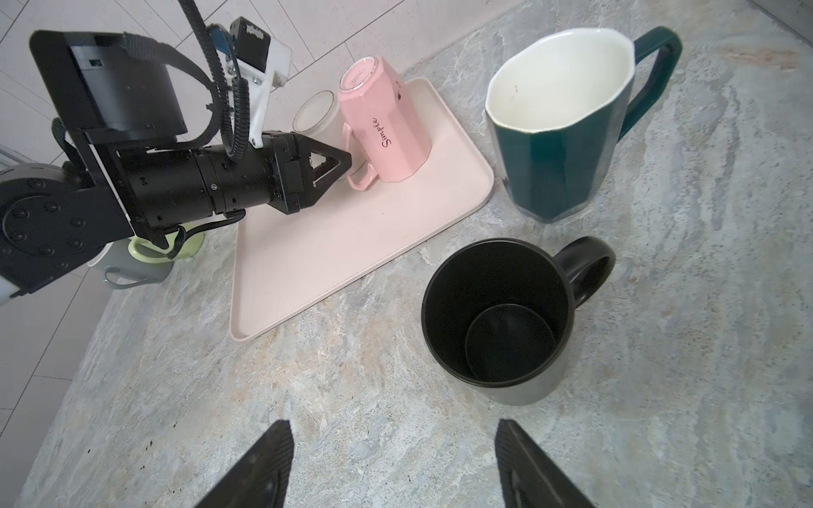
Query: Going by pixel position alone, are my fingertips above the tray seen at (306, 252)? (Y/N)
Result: N
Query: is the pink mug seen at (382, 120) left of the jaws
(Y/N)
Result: Y
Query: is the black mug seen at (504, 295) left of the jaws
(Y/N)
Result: N
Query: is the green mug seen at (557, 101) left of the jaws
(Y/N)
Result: N
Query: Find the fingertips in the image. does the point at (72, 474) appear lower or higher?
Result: lower
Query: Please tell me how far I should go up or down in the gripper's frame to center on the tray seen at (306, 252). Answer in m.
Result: 0.073 meters down
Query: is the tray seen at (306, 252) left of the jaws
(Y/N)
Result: Y
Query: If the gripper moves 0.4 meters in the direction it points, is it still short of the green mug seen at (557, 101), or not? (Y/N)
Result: N
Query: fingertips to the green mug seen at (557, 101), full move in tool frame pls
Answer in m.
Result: 0.116 meters to the right, then 0.097 meters up, then 0.173 meters forward
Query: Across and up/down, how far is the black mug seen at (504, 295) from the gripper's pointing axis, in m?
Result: 0.088 meters to the right, then 0.033 meters down
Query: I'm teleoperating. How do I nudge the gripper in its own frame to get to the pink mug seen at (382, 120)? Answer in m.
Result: 0.016 meters to the left, then 0.084 meters up, then 0.285 meters forward
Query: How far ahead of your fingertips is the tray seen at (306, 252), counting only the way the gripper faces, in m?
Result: 0.306 meters
